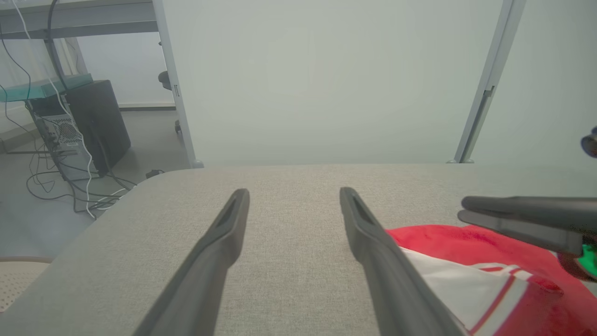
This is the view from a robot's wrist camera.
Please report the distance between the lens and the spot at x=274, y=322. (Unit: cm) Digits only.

21.5

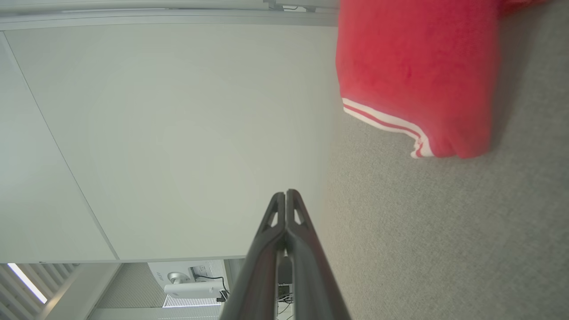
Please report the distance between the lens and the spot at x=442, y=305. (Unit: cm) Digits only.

16.4

